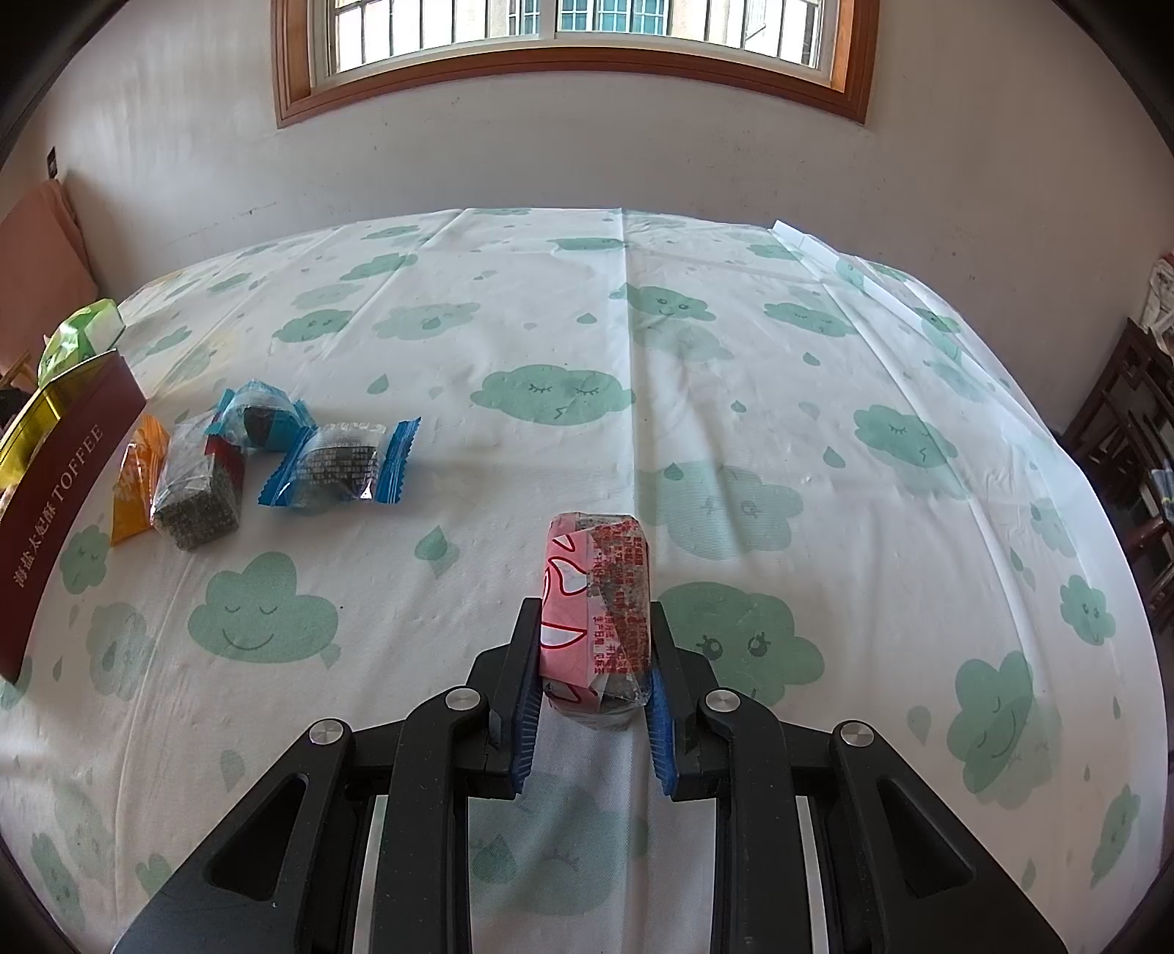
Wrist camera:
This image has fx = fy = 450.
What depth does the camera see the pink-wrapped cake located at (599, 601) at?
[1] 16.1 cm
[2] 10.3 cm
2

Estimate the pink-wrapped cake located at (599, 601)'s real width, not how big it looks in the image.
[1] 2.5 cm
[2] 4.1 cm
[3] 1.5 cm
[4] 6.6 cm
1

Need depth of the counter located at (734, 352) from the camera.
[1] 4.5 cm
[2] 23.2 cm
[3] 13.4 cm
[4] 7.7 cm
2

